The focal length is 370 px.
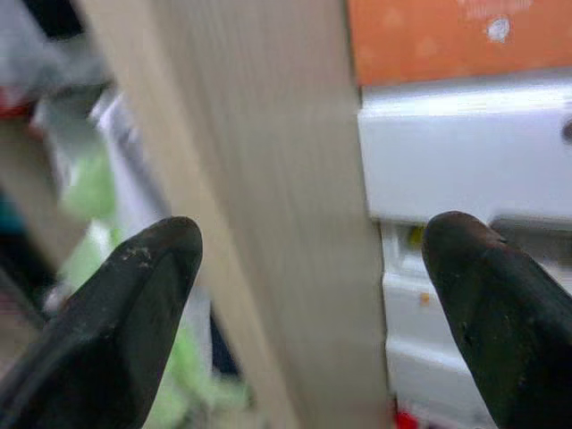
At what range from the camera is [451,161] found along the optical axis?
0.38 meters

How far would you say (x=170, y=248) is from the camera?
0.254ft

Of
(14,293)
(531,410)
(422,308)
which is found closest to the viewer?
(531,410)

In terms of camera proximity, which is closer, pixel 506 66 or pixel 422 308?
pixel 506 66

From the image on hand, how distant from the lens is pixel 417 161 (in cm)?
40.0

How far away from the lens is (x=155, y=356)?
0.07 metres

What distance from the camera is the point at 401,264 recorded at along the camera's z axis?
1.809ft

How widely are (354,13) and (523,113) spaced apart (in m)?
0.18

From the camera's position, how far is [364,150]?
0.42 m

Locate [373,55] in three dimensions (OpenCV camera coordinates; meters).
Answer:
(0.088, -0.164, 0.370)

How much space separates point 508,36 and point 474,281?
12.89 inches

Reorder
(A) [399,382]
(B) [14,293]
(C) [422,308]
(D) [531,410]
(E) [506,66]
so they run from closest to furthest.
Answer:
1. (D) [531,410]
2. (E) [506,66]
3. (C) [422,308]
4. (A) [399,382]
5. (B) [14,293]

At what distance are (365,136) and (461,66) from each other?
0.12m

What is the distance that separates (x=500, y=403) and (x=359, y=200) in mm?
388

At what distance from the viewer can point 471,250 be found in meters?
0.08

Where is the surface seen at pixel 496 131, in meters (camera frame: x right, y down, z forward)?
(0.201, -0.081, 0.346)

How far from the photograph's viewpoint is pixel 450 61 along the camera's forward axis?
34.1cm

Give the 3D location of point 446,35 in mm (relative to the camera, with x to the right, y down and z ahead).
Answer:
(146, -166, 331)

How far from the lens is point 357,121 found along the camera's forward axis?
0.41m

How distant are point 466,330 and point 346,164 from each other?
1.083 ft

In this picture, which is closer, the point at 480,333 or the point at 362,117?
the point at 480,333

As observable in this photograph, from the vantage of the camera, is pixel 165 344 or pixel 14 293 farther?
pixel 14 293

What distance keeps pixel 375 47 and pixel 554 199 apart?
0.23 meters
